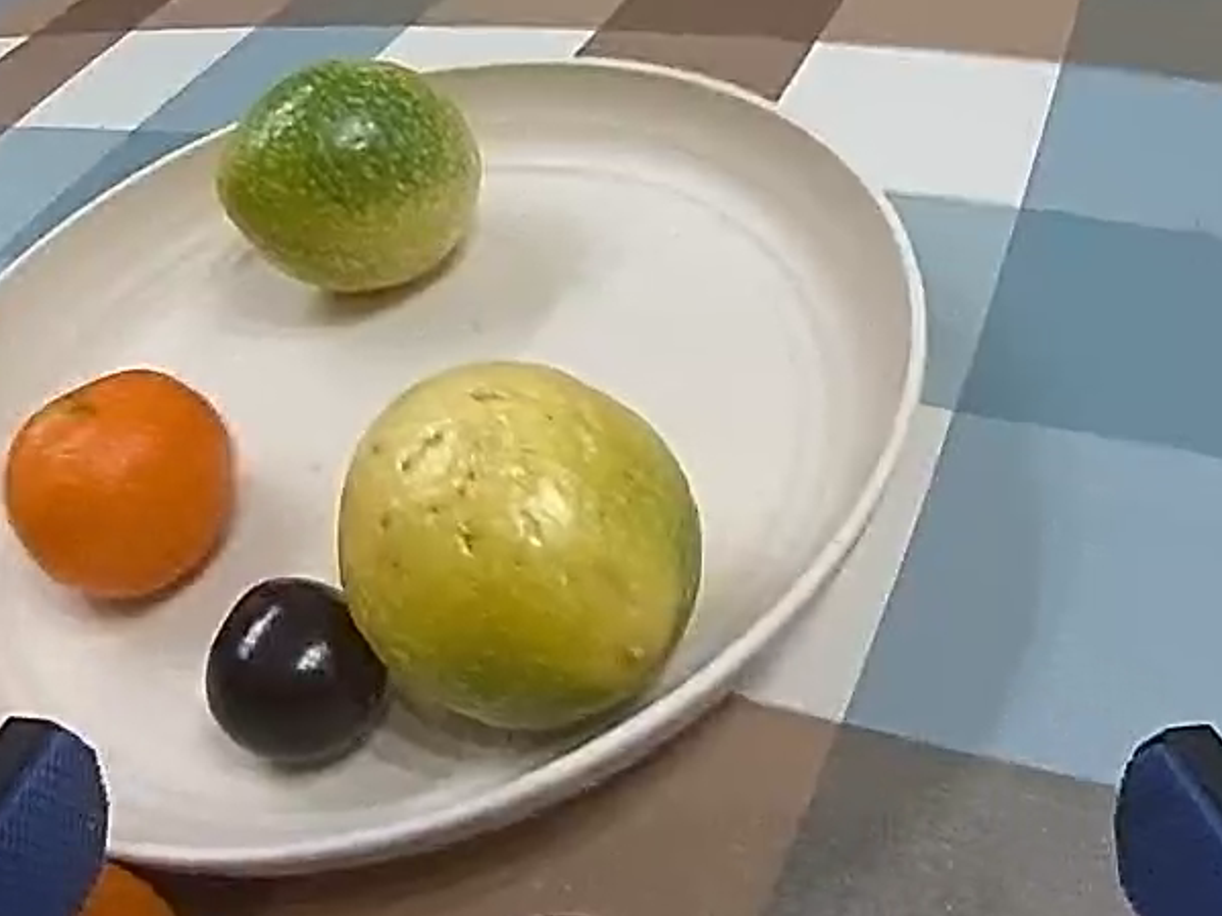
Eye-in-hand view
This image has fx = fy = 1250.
Would a block dropped immediately to the image-left of the dark plum crowd the space between the dark plum and the yellow fruit at pixel x=519, y=549?
=> no
If I poke the green citrus on its left side, will it slide toward the centre of the photo?
=> yes
An instruction says 'move ___ from the yellow fruit at pixel x=519, y=549 to reach the dark plum' in the camera's view. Which word would make it wrong, left or right?
=> right
Does the green citrus fail to be nearer the lens than the yellow fruit at pixel x=519, y=549?
=> yes
